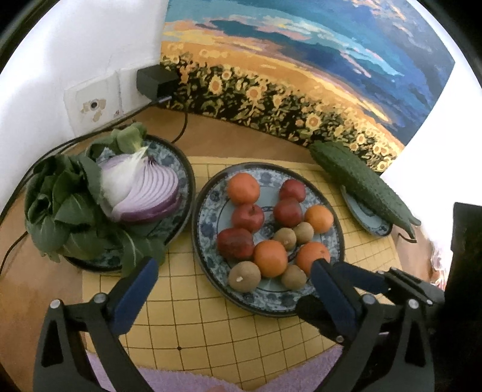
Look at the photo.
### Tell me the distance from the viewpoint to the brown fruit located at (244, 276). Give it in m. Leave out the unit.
0.136

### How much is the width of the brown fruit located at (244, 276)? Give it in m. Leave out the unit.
0.027

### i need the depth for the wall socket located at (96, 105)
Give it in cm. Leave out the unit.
19.0

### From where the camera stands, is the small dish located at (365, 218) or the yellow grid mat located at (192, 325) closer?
yellow grid mat

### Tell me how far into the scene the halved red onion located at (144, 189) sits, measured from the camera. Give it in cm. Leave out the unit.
13.2

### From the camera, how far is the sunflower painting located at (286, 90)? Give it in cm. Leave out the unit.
23.7

